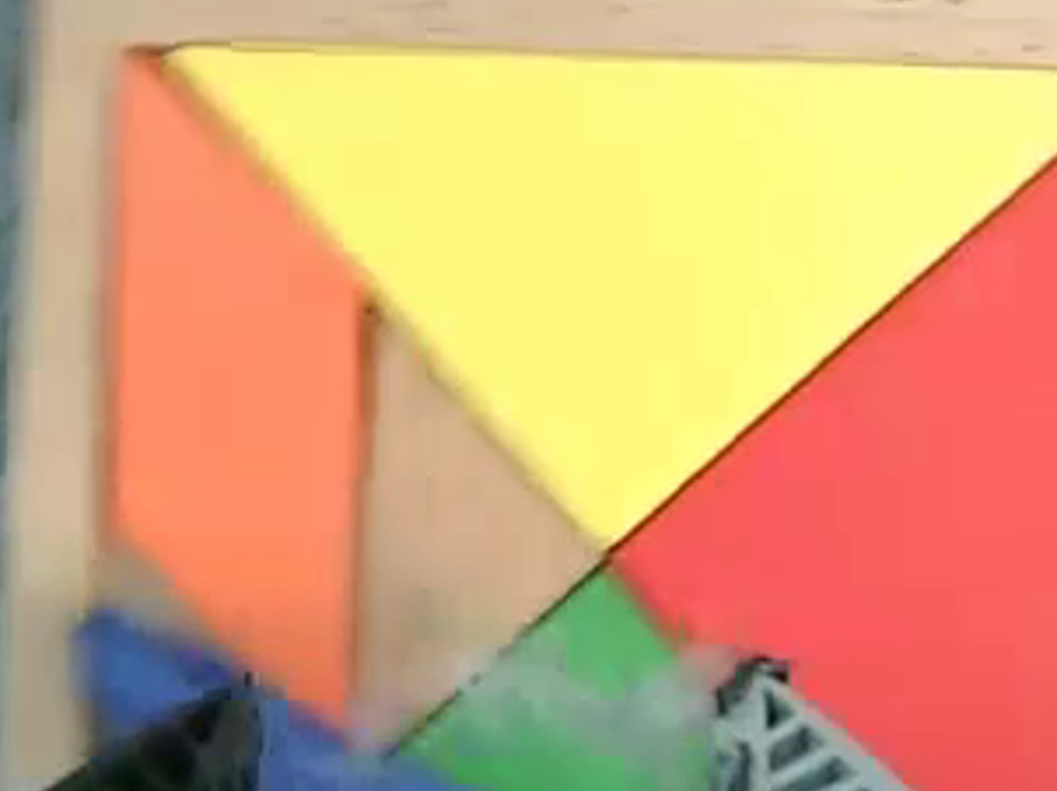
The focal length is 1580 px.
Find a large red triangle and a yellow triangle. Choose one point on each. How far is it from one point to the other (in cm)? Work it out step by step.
Large red triangle: pixel (897, 537), depth ≈ 15.8 cm
Yellow triangle: pixel (628, 246), depth ≈ 16.2 cm
Difference in the image plane ≈ 3.9 cm
Depth difference = 16.2 - 15.8 = 0.4 cm
Straight-line distance = √(difference in the image plane² + depth difference²) = √(3.9² + 0.4²) = 3.9 cm
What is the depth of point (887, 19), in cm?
16.1
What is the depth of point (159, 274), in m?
0.168
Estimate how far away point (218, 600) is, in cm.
16.6
